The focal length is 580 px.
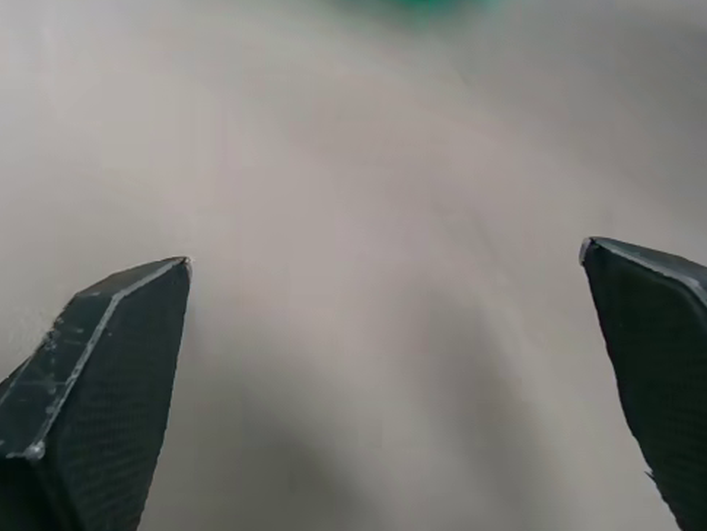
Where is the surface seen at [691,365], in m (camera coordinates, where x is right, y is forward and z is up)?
(0.042, 0.072, -0.012)

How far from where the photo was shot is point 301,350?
12.8 cm

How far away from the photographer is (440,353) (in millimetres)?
133

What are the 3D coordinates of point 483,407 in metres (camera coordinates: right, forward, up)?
(0.028, 0.125, -0.030)

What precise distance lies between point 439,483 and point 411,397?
0.02 meters

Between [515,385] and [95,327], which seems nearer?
[95,327]

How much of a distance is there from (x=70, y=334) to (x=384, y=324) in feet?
0.26

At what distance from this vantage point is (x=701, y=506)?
71 millimetres

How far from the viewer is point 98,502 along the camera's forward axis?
0.212 ft

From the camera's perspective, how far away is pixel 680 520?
0.08 m

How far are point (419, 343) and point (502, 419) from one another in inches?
0.95

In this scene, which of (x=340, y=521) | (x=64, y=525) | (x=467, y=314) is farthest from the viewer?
(x=467, y=314)

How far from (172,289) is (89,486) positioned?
0.119 ft

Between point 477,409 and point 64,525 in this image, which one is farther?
point 477,409

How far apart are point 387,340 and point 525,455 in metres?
0.04

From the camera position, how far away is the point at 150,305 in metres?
0.08

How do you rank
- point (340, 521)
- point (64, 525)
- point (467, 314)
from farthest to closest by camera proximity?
1. point (467, 314)
2. point (340, 521)
3. point (64, 525)

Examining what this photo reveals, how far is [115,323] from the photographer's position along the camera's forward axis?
0.07 meters

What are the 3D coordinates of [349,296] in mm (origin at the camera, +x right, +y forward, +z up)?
(-1, 139, -7)

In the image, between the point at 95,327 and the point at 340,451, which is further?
the point at 340,451

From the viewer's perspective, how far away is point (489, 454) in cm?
11.9

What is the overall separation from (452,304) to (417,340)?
14 mm

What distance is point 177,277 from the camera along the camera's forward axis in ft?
0.31
